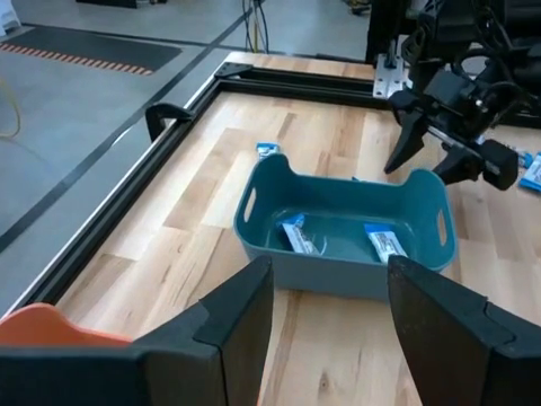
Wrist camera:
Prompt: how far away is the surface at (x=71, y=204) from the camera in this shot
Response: 174.4 cm

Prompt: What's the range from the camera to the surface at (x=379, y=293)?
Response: 33.9 cm

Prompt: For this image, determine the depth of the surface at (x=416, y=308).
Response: 8.3 cm

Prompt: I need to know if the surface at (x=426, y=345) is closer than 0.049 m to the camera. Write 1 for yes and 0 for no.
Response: 0

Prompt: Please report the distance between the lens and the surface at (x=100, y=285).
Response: 39.2 cm

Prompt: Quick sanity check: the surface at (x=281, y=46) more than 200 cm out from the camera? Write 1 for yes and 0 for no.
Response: 1

